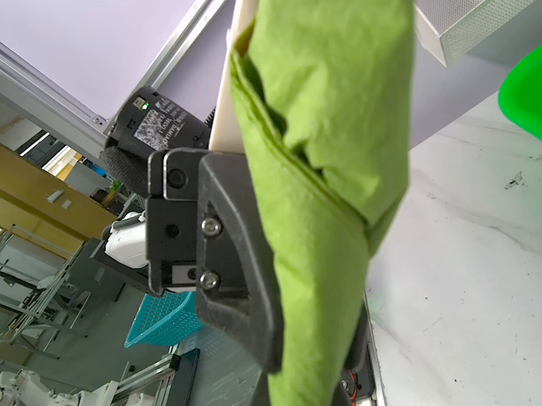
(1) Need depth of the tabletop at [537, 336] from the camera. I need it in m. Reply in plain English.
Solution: The depth of the tabletop at [537, 336] is 0.253 m.
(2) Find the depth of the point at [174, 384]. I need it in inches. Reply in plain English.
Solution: From the viewpoint of this photo, the point at [174, 384] is 26.1 in away.
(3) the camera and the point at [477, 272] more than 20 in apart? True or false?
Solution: false
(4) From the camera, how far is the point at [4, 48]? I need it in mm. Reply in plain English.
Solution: The distance from the camera to the point at [4, 48] is 543 mm.
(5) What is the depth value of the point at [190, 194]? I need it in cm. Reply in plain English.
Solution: Relative to the camera, the point at [190, 194] sits at a depth of 12.8 cm.
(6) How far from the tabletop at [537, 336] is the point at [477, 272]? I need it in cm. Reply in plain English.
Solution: The estimated distance from the tabletop at [537, 336] to the point at [477, 272] is 8.3 cm.
